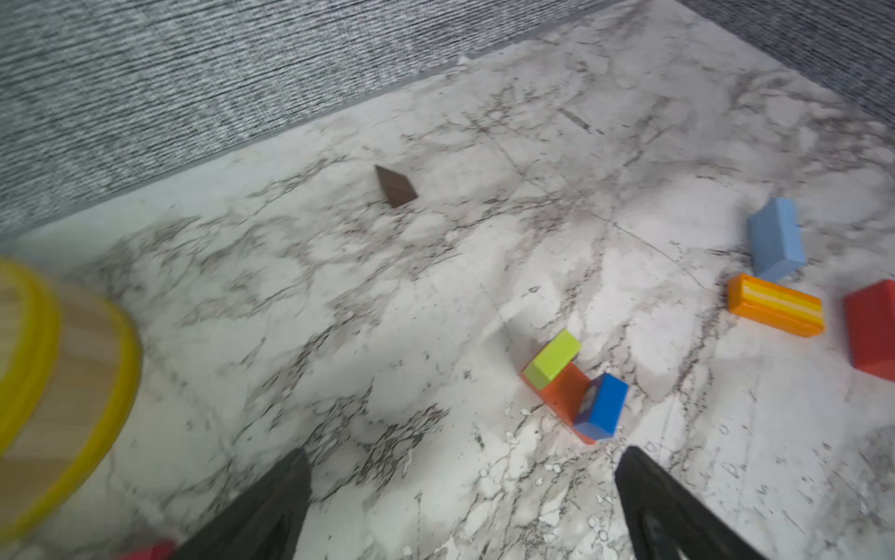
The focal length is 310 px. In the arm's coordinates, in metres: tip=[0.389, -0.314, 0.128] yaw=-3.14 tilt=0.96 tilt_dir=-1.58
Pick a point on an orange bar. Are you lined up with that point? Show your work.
Orange bar: at (562, 390)
Where the gripper would land if it went straight down: (454, 469)
Gap right in the picture: about 0.070 m
Gap up in the picture: about 0.042 m
Picture right, in the arm's axes = (cos(yaw), sin(yaw)) = (cos(-3.14), sin(-3.14)) = (-1.000, -0.002)
Picture up, in the arm's axes = (-sin(yaw), cos(yaw)) = (0.002, -1.000)
Move = gap right * picture right + gap up * picture up = 0.070 * (-1.000, -0.002) + 0.042 * (0.002, -1.000) = (-0.070, -0.042) m
Goal = tip + move = (0.389, -0.314) + (-0.070, -0.042) = (0.319, -0.356) m
Length of the move = sqrt((-0.070)^2 + (-0.042)^2) = 0.082 m
Lined up (within 0.02 m)? 0.082 >= 0.02, so no
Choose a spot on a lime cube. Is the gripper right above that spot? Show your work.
Lime cube: at (555, 358)
Where the gripper would land if it went straight down: (454, 469)
Gap right in the picture: about 0.059 m
Gap up in the picture: about 0.053 m
Picture right, in the arm's axes = (cos(yaw), sin(yaw)) = (cos(-3.14), sin(-3.14)) = (-1.000, -0.002)
Picture up, in the arm's axes = (-sin(yaw), cos(yaw)) = (0.002, -1.000)
Move = gap right * picture right + gap up * picture up = 0.059 * (-1.000, -0.002) + 0.053 * (0.002, -1.000) = (-0.059, -0.053) m
Goal = tip + move = (0.389, -0.314) + (-0.059, -0.053) = (0.330, -0.367) m
Length of the move = sqrt((-0.059)^2 + (-0.053)^2) = 0.079 m
Lined up (within 0.02 m)? 0.079 >= 0.02, so no
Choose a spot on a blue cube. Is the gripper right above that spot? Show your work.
Blue cube: at (602, 405)
Where the gripper would land if it went straight down: (454, 469)
Gap right in the picture: about 0.082 m
Gap up in the picture: about 0.029 m
Picture right, in the arm's axes = (cos(yaw), sin(yaw)) = (cos(-3.14), sin(-3.14)) = (-1.000, -0.002)
Picture up, in the arm's axes = (-sin(yaw), cos(yaw)) = (0.002, -1.000)
Move = gap right * picture right + gap up * picture up = 0.082 * (-1.000, -0.002) + 0.029 * (0.002, -1.000) = (-0.082, -0.029) m
Goal = tip + move = (0.389, -0.314) + (-0.082, -0.029) = (0.307, -0.343) m
Length of the move = sqrt((-0.082)^2 + (-0.029)^2) = 0.087 m
Lined up (within 0.02 m)? 0.087 >= 0.02, so no
